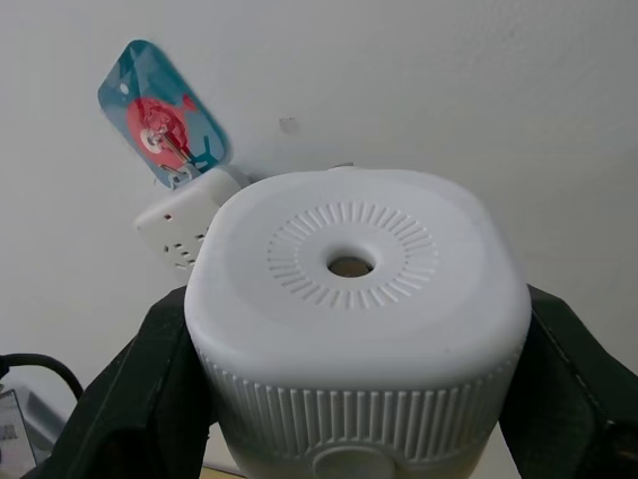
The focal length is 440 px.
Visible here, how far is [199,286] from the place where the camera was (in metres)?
0.071

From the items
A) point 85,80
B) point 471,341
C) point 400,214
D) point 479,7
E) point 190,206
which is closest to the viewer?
point 471,341

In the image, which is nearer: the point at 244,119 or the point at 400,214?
the point at 400,214

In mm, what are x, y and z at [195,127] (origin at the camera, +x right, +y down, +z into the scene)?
(-68, -62, 243)

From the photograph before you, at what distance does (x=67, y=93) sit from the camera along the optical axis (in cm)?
27.4

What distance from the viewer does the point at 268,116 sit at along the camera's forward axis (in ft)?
0.728

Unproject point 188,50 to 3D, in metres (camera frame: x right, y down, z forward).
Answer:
(-0.066, -0.095, 0.220)

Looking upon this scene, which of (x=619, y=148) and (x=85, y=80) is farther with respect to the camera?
(x=85, y=80)

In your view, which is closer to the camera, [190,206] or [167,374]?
[167,374]

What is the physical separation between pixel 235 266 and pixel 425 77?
0.452 ft

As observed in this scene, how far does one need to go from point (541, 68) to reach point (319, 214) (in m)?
0.121

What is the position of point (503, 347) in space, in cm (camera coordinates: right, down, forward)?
(2.6, 1.5, 6.3)

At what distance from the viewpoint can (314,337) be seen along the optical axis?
0.207 ft

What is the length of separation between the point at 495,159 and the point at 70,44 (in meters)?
0.241

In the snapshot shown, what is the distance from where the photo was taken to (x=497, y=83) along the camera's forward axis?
168 millimetres

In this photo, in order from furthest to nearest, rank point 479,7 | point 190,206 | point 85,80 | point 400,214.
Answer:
point 85,80, point 190,206, point 479,7, point 400,214

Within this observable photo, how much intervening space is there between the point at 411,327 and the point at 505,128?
14.0 centimetres

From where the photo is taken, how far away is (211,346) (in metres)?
0.064

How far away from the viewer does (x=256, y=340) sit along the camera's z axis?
2.47 inches

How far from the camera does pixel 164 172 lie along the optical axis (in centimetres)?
27.5

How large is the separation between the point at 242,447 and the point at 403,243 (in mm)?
46

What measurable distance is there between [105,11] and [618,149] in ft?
0.811

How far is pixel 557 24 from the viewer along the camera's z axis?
0.150 metres
